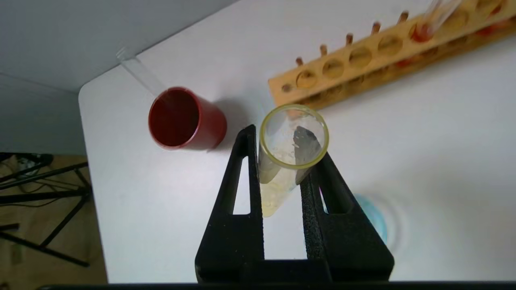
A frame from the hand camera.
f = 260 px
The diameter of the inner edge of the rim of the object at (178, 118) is 7.6 centimeters.
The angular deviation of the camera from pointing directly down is 19 degrees.
